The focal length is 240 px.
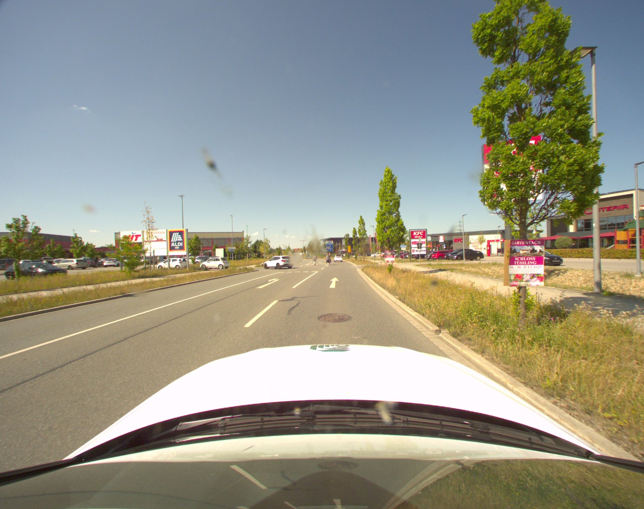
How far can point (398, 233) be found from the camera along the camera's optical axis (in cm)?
1476

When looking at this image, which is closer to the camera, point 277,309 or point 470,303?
point 470,303

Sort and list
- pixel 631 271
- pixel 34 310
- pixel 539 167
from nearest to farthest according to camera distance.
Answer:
pixel 539 167 < pixel 34 310 < pixel 631 271

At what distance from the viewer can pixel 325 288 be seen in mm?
10608

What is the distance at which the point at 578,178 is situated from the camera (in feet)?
12.6

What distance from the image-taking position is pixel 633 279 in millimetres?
12607

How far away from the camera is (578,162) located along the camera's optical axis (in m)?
3.80

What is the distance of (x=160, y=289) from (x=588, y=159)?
15921 millimetres

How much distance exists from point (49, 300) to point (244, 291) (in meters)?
6.36

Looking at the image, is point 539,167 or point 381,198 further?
point 381,198

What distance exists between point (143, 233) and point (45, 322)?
24.3 metres

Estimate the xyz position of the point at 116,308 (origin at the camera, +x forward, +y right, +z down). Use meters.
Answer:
(7.90, -6.88, 1.79)

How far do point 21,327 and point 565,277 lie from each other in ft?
82.3

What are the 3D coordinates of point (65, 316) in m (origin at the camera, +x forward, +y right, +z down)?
(6.97, -7.56, 1.80)

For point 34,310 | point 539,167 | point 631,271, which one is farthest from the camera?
point 631,271

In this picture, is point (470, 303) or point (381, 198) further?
point (381, 198)

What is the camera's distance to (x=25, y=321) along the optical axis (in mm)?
6535

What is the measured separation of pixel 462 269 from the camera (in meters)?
17.5

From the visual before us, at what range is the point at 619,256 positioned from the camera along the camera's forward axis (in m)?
24.7

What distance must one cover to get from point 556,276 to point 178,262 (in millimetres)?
37533

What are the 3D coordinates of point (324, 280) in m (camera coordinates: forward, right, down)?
(13.78, -0.11, 1.58)

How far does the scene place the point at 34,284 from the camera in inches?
523

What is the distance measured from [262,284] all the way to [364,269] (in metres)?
9.98
